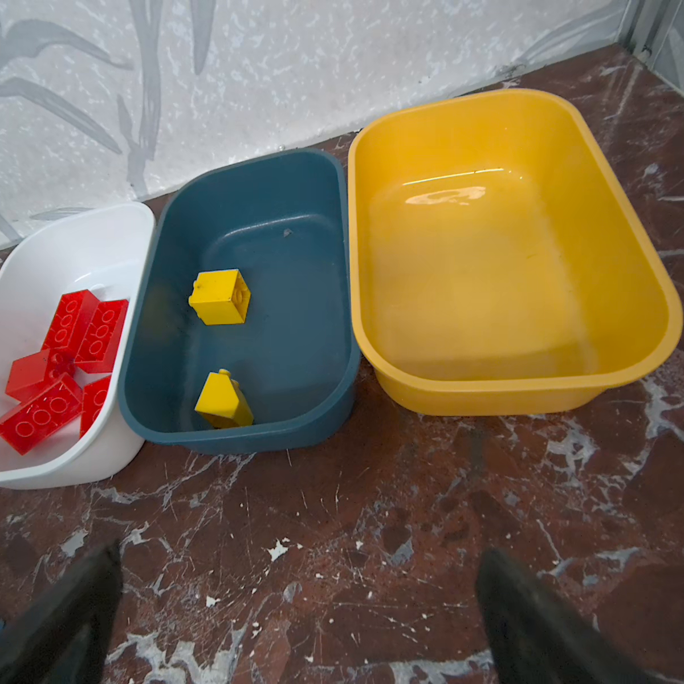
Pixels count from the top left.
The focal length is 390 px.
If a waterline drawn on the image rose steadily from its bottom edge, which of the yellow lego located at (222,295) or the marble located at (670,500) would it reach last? the yellow lego
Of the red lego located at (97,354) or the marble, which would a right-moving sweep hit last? the marble
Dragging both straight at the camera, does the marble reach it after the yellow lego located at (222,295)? no
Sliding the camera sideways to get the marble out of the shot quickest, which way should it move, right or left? left
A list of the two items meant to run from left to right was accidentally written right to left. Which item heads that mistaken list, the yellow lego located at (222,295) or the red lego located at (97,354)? the yellow lego
